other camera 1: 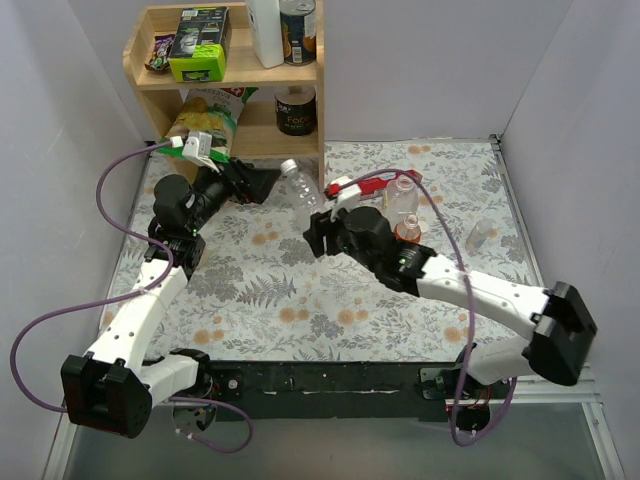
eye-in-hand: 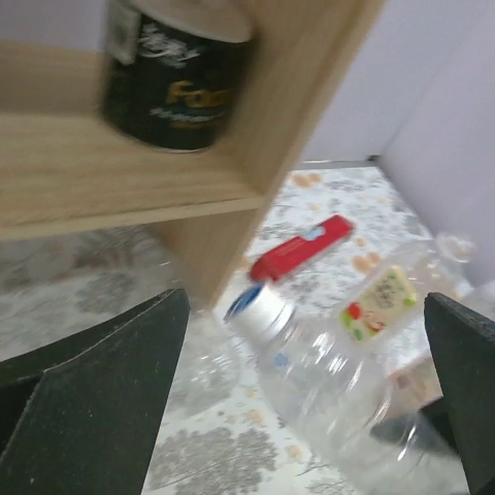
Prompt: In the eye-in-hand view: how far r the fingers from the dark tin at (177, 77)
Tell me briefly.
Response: 8.6 in from the fingertips.

